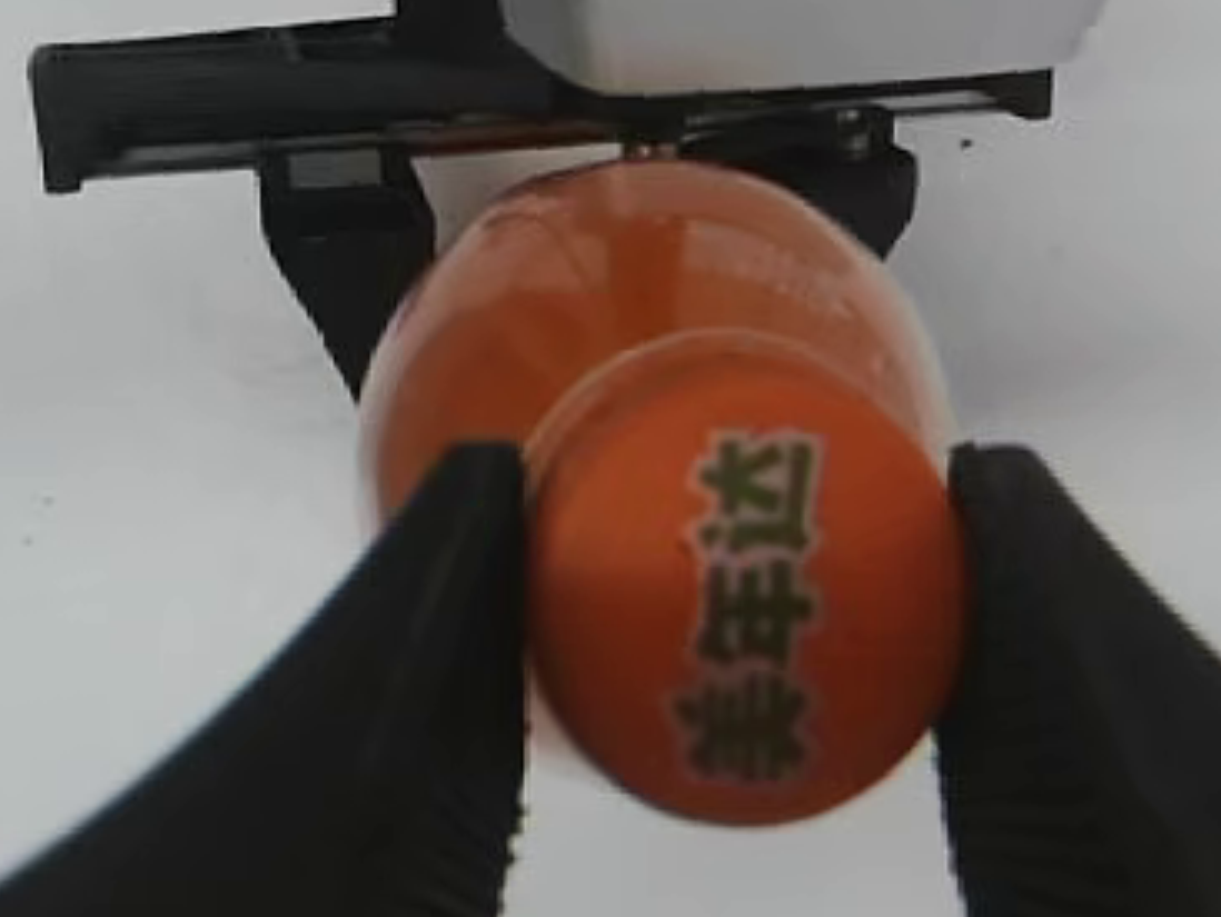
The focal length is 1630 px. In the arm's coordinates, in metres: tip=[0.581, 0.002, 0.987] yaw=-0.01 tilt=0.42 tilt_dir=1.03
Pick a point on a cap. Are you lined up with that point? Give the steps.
Cap: pixel (745, 621)
Spot straight below the gripper: (745, 585)
Gap right in the image ≈ -0.004 m
Gap up in the image ≈ 0.002 m
Image right, in the arm's axes = (cos(yaw), sin(yaw)) = (cos(-0.01), sin(-0.01)) = (1.000, -0.010)
Image up, in the arm's axes = (-sin(yaw), cos(yaw)) = (0.010, 1.000)
Move = gap right × image right + gap up × image up = -0.004 × (1.000, -0.010) + 0.002 × (0.010, 1.000) = (-0.004, 0.002) m
New position = tip + move = (0.581, 0.002) + (-0.004, 0.002) = (0.577, 0.004) m
Length of the move = √((-0.004)² + 0.002²) = 0.004 m
Lined up (within 0.02 m)? 0.004 < 0.02, so yes
